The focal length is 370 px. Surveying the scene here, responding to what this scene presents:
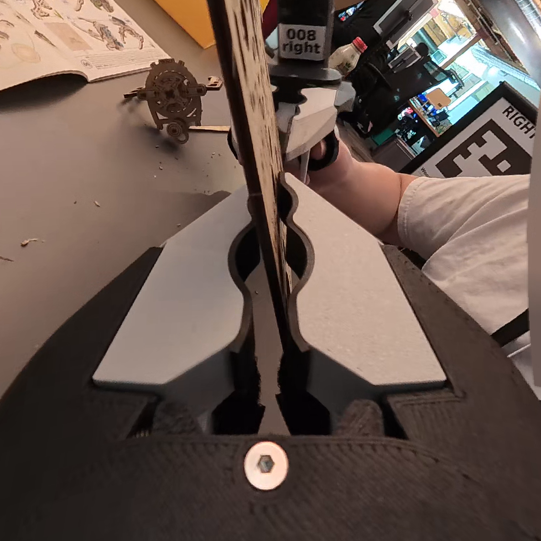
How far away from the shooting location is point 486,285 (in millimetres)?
346

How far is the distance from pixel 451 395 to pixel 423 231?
0.426m

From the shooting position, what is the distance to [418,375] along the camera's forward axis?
6.9 cm

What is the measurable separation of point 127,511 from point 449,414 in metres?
0.049

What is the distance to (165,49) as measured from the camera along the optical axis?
385mm

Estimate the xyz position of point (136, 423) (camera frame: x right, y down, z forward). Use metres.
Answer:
(-0.021, 0.024, 0.064)

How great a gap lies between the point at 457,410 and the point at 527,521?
15 mm

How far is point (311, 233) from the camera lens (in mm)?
99

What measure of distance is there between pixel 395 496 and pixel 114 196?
0.727 feet

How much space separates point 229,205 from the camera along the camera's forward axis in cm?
11.0

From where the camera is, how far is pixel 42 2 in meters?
0.266

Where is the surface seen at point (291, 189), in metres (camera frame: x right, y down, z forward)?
(0.007, -0.027, 0.117)

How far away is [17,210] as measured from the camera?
0.180 m

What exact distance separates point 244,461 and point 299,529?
0.011m

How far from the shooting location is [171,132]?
0.284 meters

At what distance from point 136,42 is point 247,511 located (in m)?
0.415

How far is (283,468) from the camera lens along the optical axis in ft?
0.185

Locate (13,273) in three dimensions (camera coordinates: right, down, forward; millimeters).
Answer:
(-112, -1, 165)
